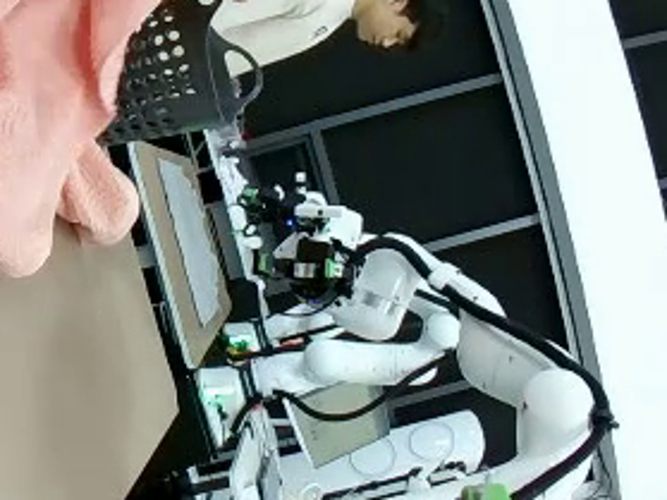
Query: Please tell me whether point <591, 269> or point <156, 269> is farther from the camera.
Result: Point <591, 269>.
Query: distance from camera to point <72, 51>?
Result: About 2 feet.
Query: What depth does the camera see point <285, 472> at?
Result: About 10 feet.
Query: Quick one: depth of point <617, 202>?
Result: About 15 feet.
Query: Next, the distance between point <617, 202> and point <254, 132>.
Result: About 7 feet.
